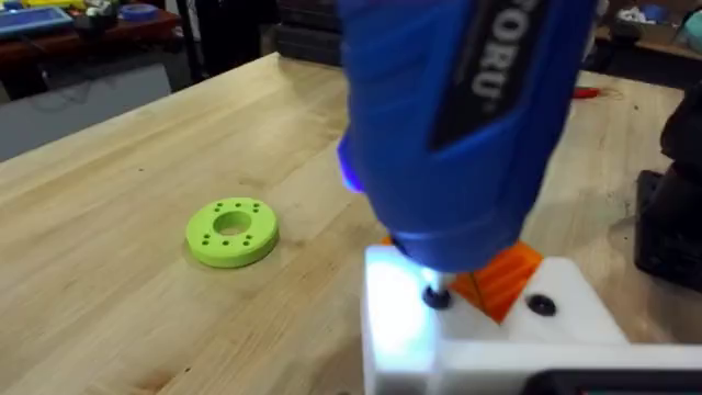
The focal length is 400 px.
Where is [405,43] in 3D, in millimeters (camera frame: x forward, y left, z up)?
(92, -13, 37)

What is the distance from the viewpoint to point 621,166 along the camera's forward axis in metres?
0.55

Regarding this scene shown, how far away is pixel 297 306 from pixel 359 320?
0.180ft

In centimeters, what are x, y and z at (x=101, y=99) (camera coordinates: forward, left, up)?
(142.0, 87.7, 36.3)

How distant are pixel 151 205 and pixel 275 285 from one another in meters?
0.19

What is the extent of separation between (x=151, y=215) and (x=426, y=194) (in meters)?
0.40

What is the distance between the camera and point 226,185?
484 millimetres

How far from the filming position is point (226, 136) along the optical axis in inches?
22.82

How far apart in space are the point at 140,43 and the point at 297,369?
1.56 metres

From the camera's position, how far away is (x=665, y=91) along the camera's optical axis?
769 mm

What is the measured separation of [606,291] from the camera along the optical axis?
370 mm

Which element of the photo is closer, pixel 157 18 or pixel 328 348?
pixel 328 348

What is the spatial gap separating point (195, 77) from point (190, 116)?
2313 millimetres

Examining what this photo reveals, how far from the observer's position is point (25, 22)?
48.42 inches

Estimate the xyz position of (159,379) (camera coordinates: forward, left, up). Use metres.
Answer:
(0.292, 0.138, -0.130)

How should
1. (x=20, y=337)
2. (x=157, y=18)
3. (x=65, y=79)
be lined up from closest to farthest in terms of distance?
(x=20, y=337), (x=65, y=79), (x=157, y=18)

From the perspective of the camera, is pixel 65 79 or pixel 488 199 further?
pixel 65 79

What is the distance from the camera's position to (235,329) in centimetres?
32.7

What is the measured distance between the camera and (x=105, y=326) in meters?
0.33

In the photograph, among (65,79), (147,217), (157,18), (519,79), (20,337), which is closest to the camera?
(519,79)

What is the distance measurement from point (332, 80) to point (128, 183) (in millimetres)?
422

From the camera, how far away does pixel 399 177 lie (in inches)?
4.24

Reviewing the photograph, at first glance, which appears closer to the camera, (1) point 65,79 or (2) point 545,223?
(2) point 545,223
